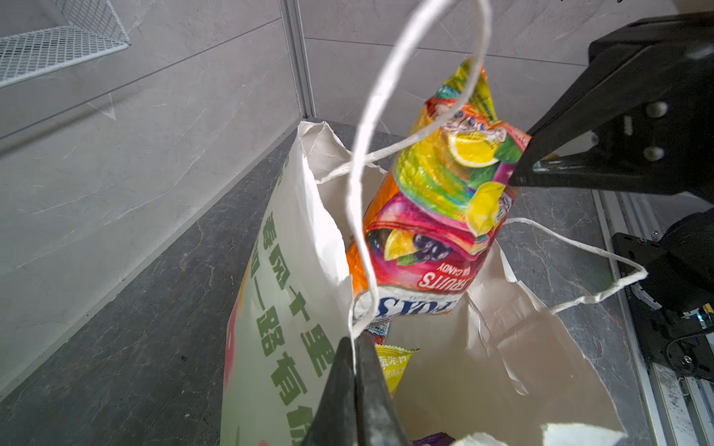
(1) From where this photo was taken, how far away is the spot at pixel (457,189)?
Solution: The depth is 131 mm.
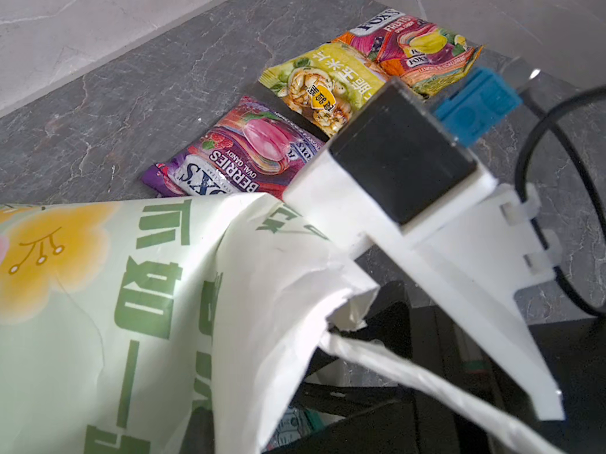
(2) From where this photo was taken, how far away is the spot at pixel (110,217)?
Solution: The depth is 131 mm.
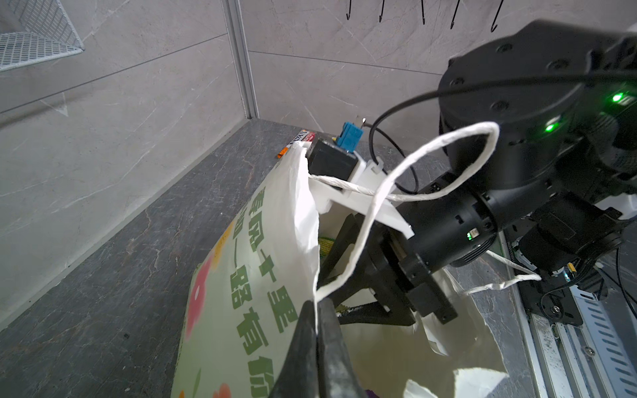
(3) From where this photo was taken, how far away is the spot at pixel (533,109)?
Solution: The depth is 102 mm.
